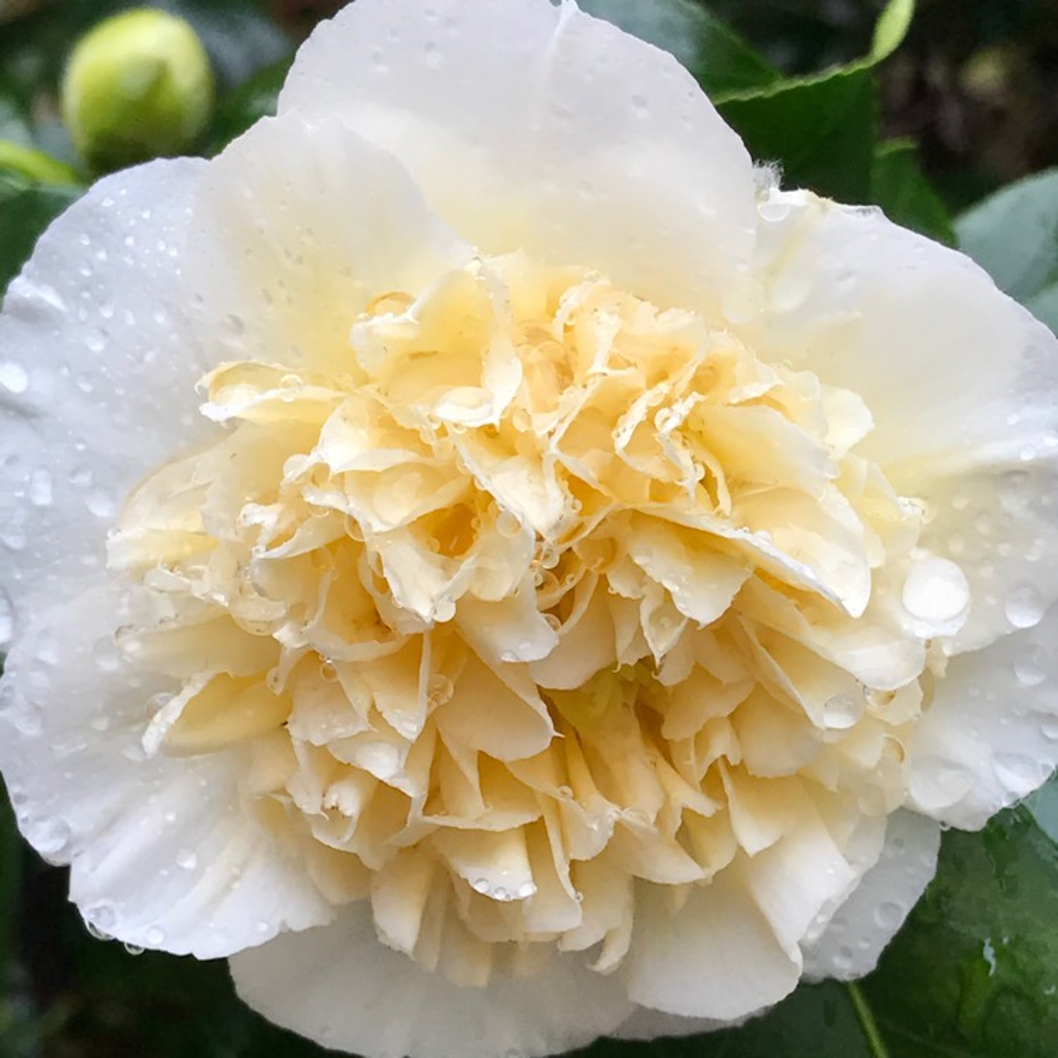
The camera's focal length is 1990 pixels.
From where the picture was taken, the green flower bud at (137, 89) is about twenty-four centimetres away.
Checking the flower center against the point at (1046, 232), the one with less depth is the flower center.
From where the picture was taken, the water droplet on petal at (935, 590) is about seventeen centimetres away.
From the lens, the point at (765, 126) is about twenty-one centimetres away.
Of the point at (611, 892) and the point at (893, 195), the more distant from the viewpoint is the point at (893, 195).
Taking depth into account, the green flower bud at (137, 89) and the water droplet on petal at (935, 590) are twelve centimetres apart.
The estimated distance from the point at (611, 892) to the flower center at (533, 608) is three centimetres.
